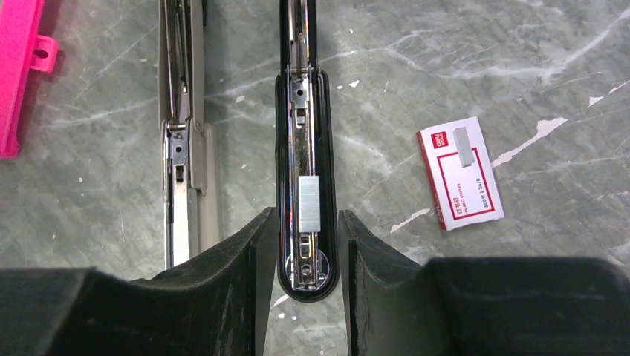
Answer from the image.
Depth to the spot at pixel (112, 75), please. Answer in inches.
9.4 inches.
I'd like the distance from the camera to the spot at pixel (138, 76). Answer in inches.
9.3 inches.
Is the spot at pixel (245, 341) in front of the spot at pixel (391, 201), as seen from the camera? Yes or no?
Yes.
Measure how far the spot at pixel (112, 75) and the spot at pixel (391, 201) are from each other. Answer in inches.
8.9 inches.
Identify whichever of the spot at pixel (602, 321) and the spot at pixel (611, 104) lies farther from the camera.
The spot at pixel (611, 104).
